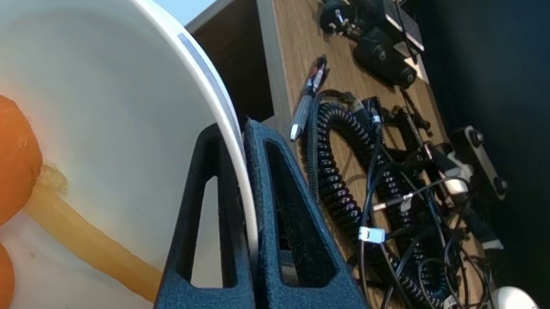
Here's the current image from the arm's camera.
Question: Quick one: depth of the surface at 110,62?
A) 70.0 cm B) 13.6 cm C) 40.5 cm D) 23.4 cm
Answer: B

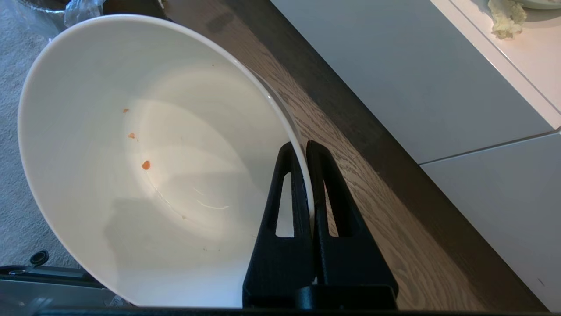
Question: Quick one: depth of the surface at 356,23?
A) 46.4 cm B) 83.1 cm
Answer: A

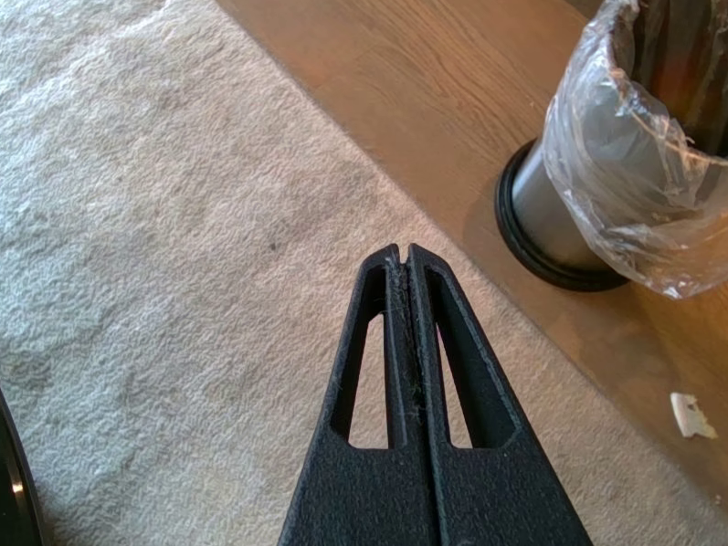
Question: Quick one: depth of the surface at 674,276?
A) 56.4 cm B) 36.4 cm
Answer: A

